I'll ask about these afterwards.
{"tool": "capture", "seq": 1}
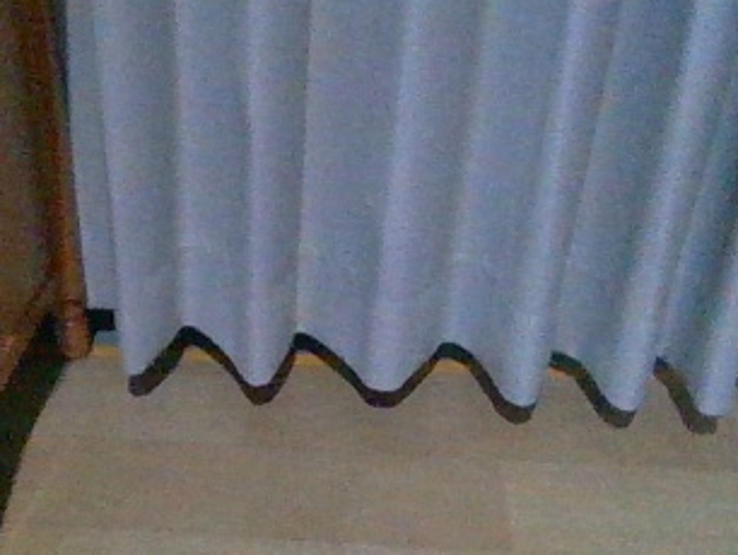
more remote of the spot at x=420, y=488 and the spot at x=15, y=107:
the spot at x=420, y=488
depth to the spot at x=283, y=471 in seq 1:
94.5 cm
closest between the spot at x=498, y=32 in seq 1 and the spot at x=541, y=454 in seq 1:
the spot at x=498, y=32 in seq 1
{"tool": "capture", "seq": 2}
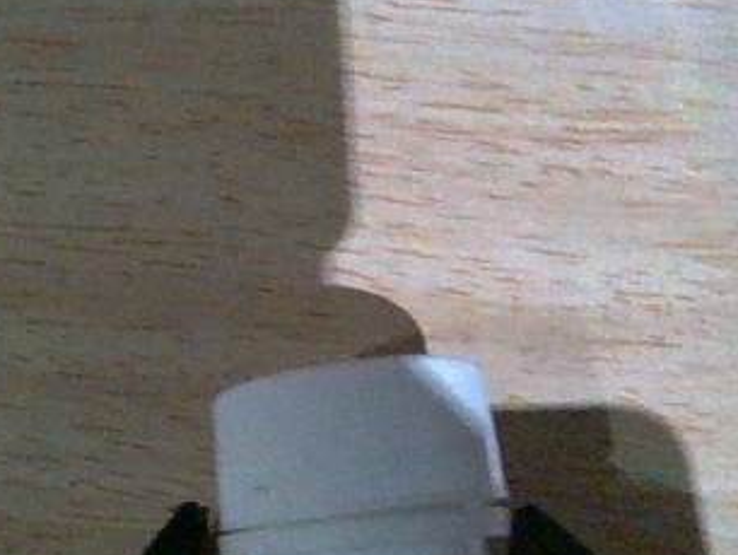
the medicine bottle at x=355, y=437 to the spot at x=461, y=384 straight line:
1.1 cm
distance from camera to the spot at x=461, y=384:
8.6 cm
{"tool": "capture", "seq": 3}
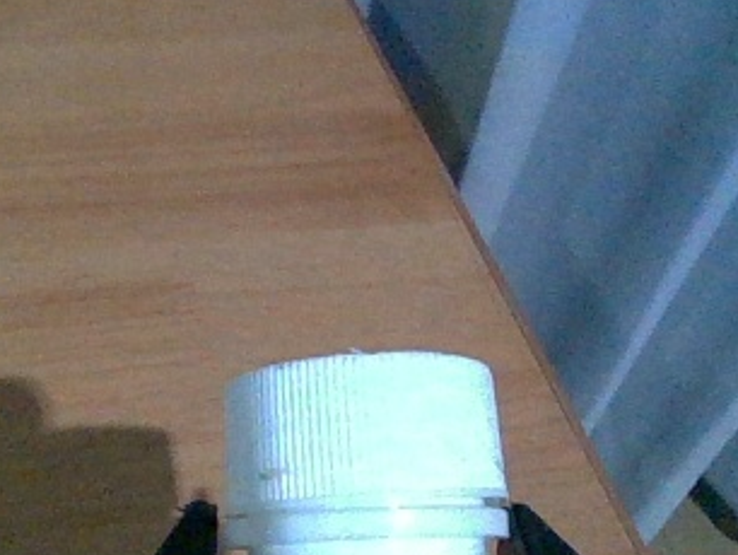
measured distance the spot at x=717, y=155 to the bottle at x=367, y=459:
44.5 cm
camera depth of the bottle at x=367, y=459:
8.2 cm
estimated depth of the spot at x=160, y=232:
27.3 cm
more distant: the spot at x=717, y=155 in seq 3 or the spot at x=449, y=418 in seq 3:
the spot at x=717, y=155 in seq 3
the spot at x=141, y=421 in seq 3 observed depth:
22.3 cm
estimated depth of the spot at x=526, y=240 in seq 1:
92.6 cm
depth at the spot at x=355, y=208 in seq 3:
29.9 cm
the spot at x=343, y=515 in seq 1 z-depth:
89.3 cm
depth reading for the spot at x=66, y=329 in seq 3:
23.9 cm
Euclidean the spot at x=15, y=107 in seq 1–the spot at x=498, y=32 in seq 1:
42.3 cm
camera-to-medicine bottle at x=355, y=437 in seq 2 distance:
8.2 cm
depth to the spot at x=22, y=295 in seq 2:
10.7 cm
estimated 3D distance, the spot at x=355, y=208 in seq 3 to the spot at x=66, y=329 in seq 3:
10.0 cm
